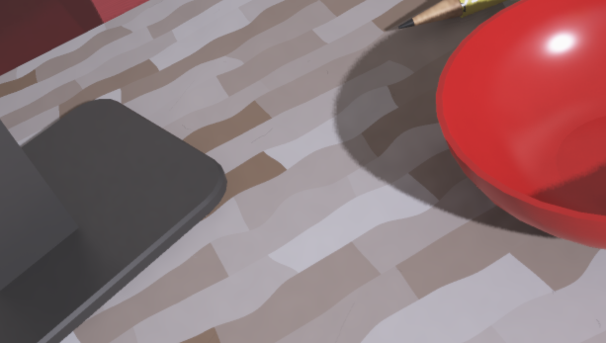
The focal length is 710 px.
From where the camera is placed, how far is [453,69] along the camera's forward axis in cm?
34.4

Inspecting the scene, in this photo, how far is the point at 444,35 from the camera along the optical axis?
1.489ft

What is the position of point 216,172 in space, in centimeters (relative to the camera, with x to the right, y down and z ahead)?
(-5.0, 0.1, 40.4)

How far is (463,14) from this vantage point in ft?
1.489

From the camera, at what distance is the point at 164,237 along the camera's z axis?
37.9 cm

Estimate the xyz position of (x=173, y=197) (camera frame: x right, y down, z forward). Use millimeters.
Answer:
(-74, 15, 399)

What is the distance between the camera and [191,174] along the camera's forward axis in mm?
409

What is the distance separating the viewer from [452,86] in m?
0.343

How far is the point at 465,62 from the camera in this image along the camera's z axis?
1.158 ft

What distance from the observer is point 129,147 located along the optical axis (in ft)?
1.461

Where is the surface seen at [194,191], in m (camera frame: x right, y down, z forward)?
(-0.062, 0.011, 0.398)

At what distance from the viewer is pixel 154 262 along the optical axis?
38.0cm
